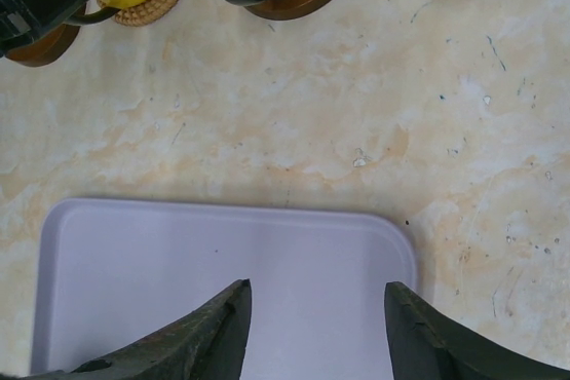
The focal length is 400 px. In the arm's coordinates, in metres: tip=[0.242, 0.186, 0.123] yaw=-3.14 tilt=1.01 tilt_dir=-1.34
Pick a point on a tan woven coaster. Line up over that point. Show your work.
Tan woven coaster: pixel (149, 11)
Spot straight below the gripper: (379, 285)
Offset right in the picture ≈ -0.176 m
Offset up in the picture ≈ 0.209 m
Picture right, in the arm's axes = (cos(yaw), sin(yaw)) = (cos(-3.14), sin(-3.14)) = (-1.000, -0.002)
Picture up, in the arm's axes = (-sin(yaw), cos(yaw)) = (0.002, -1.000)
Move = offset right × picture right + offset up × picture up = -0.176 × (-1.000, -0.002) + 0.209 × (0.002, -1.000) = (0.176, -0.209) m
Goal = tip + move = (0.242, 0.186) + (0.176, -0.209) = (0.418, -0.023) m
Distance to move = √(0.176² + (-0.209)²) = 0.273 m
Lined up already (within 0.02 m)? 0.273 ≥ 0.02, so no
